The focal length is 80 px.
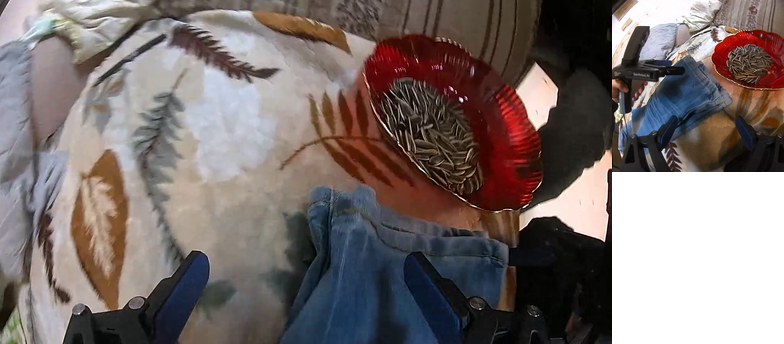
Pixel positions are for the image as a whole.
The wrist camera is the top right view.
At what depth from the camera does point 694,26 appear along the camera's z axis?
1.707 feet

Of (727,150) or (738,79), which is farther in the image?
(738,79)

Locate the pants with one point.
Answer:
(683, 92)

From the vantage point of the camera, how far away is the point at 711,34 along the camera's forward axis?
37.9cm

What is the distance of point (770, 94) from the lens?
0.336 feet

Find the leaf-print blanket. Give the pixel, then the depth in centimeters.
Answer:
(711, 139), 11.9 centimeters

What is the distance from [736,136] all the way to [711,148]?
48 mm

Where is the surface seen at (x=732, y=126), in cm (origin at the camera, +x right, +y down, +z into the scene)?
(5.6, 6.7, 11.4)

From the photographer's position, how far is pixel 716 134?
12.0 centimetres

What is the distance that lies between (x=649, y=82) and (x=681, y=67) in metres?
0.427

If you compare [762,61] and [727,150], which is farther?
[762,61]

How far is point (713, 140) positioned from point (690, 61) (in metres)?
0.172

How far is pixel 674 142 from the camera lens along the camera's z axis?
0.147 metres

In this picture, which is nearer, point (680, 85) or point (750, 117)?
point (750, 117)

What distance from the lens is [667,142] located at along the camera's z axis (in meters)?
0.069

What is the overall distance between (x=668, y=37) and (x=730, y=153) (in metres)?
0.683

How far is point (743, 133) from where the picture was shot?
7.1cm

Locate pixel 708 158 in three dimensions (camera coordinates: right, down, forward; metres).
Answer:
(0.015, 0.127, 0.099)

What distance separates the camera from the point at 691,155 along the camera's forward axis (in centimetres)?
11.5
